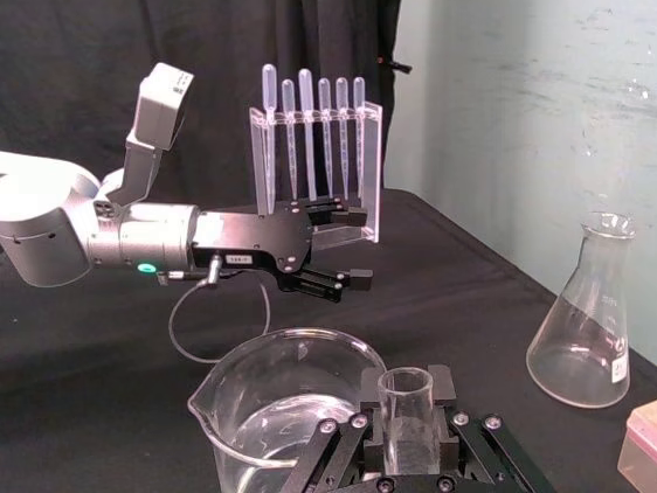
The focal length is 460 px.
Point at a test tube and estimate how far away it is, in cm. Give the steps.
Position in the image: (406, 418)
Edge pixels: (381, 422), (435, 419)
Apparent size = √((435 - 381)² + (422 - 419)²) = 54 px
Actual size ≈ 1.7 cm
Depth = focal length · actual size / apparent size = 460 · 1.7 / 54 = 14.5 cm
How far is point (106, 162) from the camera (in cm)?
112.8
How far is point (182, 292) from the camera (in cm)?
53.0
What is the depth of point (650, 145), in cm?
68.0
